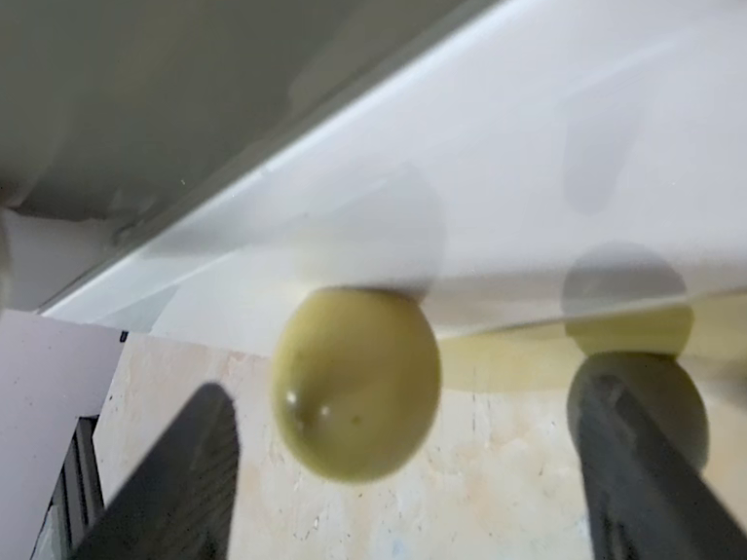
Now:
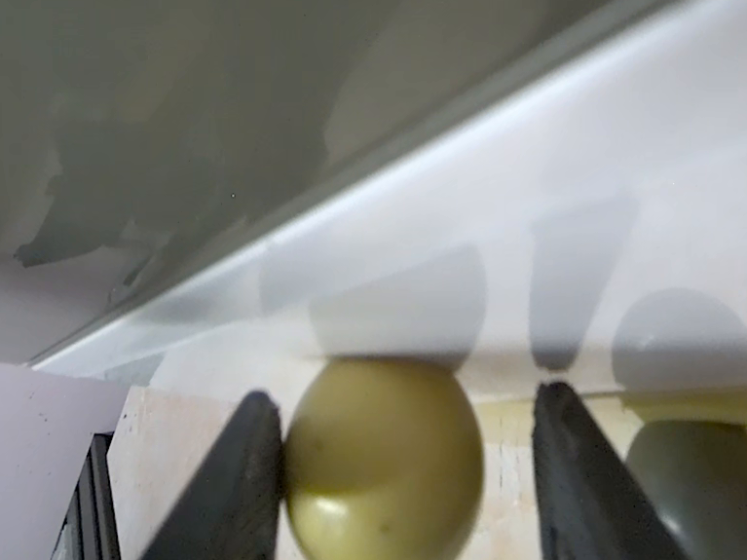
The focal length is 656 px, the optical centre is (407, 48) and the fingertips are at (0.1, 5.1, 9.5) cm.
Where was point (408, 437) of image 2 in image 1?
[377, 351]
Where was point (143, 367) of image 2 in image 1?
[148, 309]
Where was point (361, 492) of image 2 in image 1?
[337, 393]
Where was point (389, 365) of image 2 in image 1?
[362, 293]
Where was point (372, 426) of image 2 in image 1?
[347, 340]
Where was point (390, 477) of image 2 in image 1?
[361, 382]
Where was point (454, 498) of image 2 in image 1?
[413, 396]
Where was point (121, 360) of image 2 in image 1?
[128, 301]
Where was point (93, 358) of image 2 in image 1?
[104, 300]
